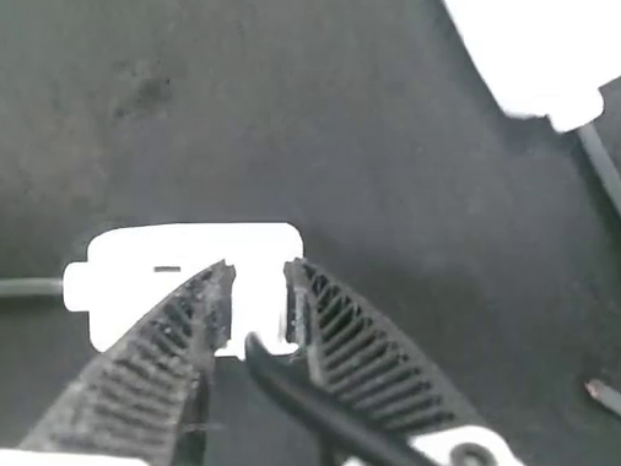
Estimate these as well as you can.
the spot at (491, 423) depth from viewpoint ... 14.9 centimeters
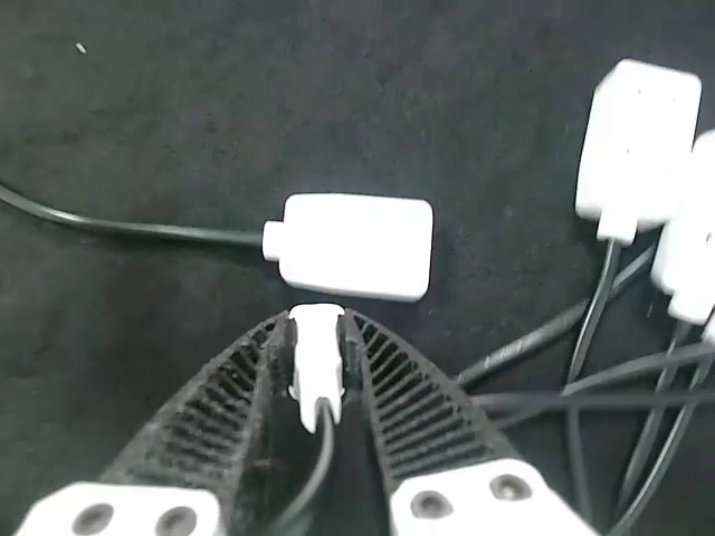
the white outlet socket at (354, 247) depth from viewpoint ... 16.9 centimeters
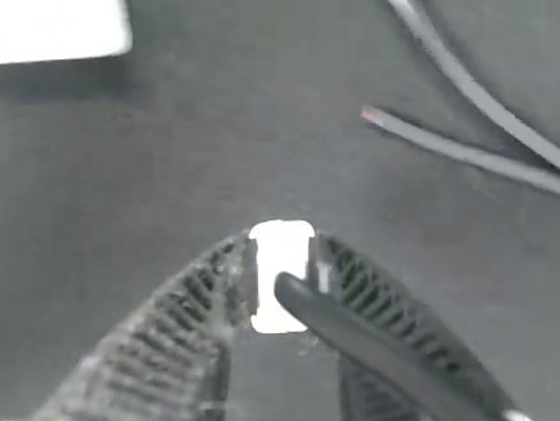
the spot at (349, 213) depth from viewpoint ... 18.1 centimeters
